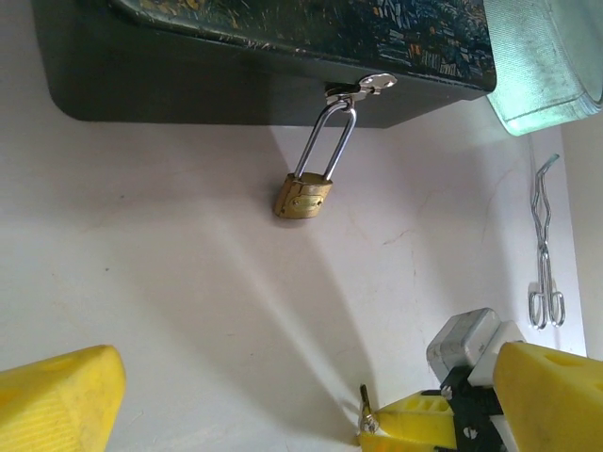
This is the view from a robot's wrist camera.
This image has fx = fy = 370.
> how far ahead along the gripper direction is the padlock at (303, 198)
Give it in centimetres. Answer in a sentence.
For the fingertips to be even with the padlock at (303, 198), the arm must advance 12.7 cm.
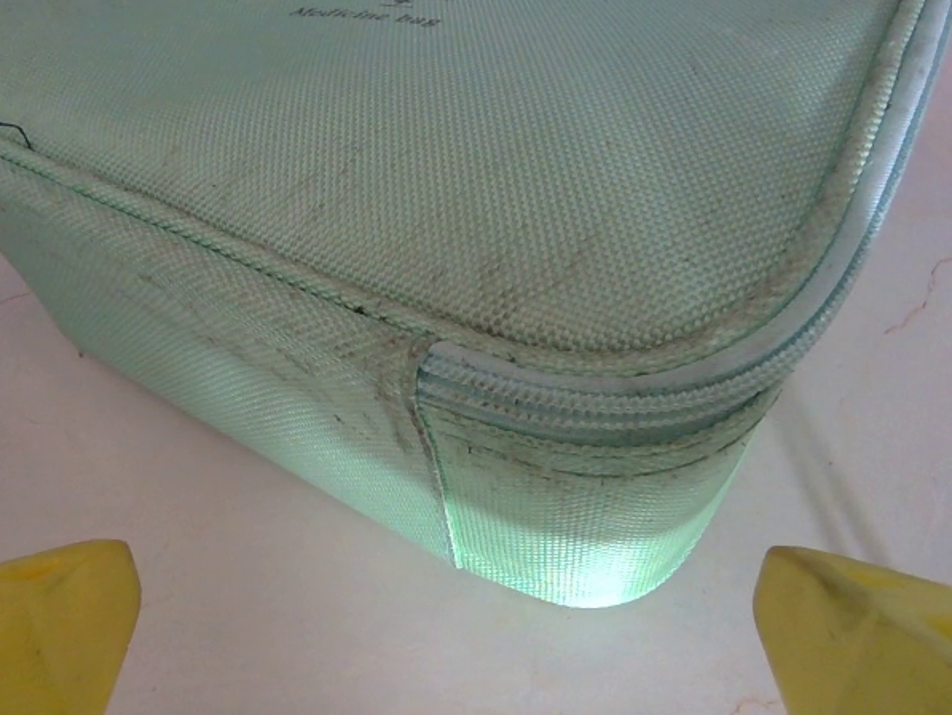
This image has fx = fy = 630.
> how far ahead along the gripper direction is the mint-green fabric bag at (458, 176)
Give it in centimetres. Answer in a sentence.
For the fingertips to be even with the mint-green fabric bag, the arm must advance 4.9 cm.
